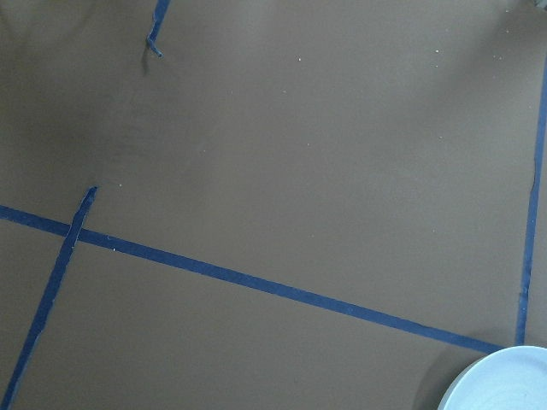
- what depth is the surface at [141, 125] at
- 33.6 cm
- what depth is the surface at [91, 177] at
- 32.1 cm
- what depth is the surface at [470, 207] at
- 38.1 cm
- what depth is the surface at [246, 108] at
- 35.7 cm
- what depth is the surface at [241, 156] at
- 34.8 cm
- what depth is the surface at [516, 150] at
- 40.3 cm
